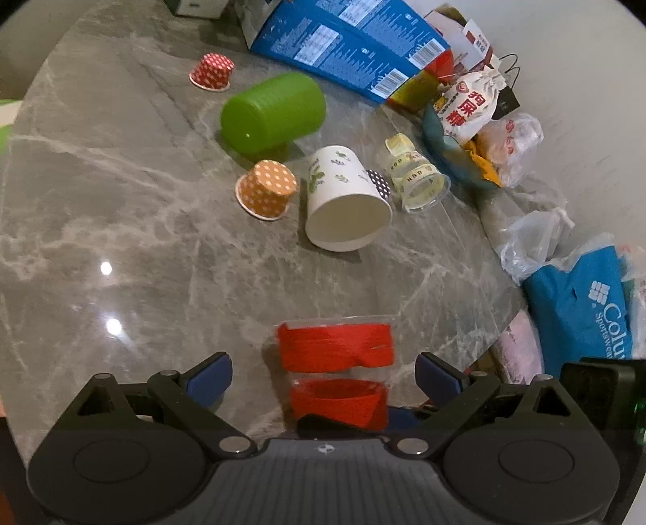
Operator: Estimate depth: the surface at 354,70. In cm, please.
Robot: 43.8 centimeters or so.
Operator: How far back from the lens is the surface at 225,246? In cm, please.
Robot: Approximately 21.0 centimeters.
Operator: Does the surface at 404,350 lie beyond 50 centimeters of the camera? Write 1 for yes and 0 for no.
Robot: 0
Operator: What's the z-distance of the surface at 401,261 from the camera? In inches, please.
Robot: 13.1 inches.
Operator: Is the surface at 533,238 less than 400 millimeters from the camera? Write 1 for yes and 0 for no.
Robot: 0
